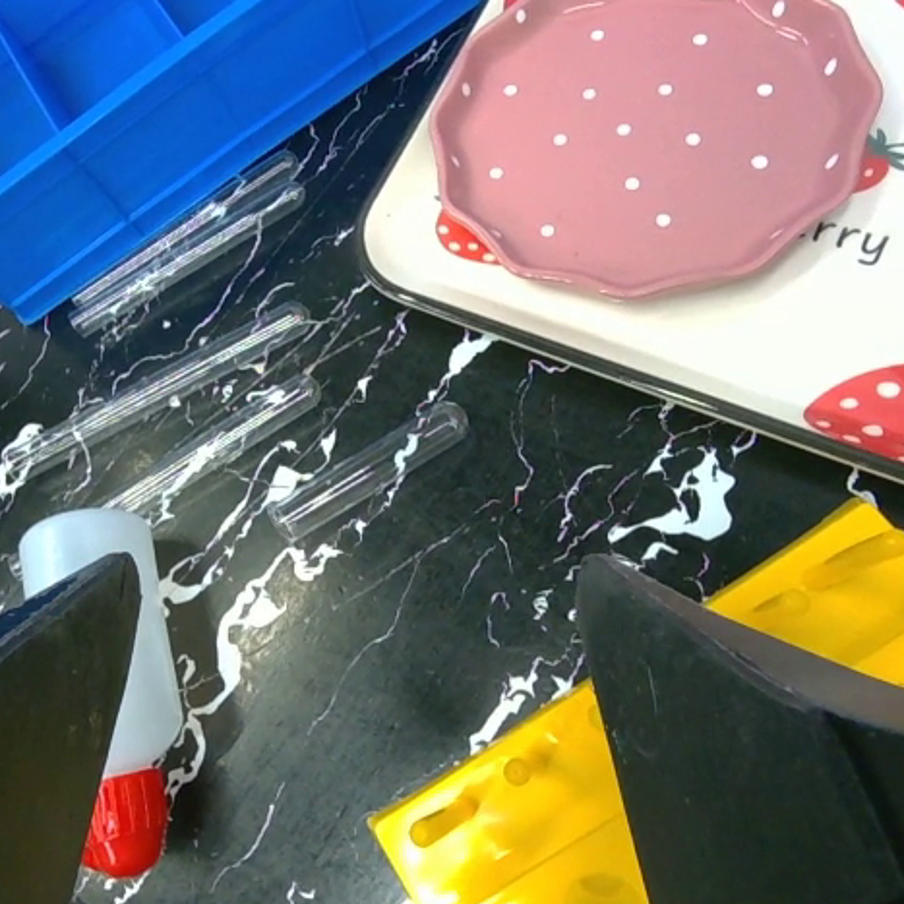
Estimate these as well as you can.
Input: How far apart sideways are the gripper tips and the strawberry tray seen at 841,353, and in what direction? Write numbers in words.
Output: right twenty centimetres
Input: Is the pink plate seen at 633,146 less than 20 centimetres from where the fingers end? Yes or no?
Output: no
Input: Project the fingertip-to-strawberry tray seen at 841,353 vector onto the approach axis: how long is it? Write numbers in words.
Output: sixteen centimetres
